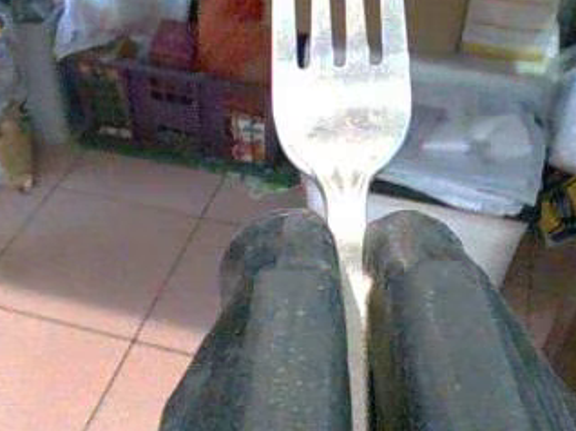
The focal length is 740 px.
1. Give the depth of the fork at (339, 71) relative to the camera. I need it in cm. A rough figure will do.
About 12 cm.
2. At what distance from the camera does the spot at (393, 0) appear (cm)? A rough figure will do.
About 14 cm.
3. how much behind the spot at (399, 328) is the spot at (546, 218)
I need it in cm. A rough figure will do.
About 102 cm.
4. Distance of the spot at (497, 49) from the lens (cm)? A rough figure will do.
About 110 cm.
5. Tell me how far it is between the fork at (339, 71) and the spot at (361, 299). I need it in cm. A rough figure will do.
About 5 cm.
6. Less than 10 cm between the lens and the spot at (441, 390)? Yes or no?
Yes.
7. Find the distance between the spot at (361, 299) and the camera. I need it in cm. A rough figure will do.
About 9 cm.
